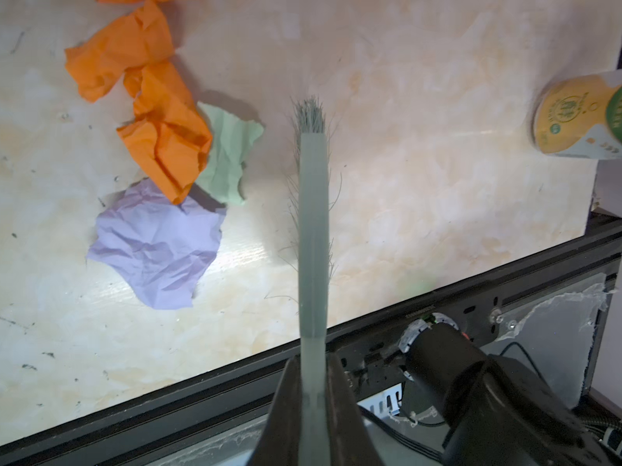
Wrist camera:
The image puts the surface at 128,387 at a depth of 21 centimeters.
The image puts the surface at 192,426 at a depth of 23 centimeters.
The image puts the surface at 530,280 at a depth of 31 centimeters.
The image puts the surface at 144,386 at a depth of 21 centimeters.
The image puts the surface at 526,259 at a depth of 30 centimeters.
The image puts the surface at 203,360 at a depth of 22 centimeters.
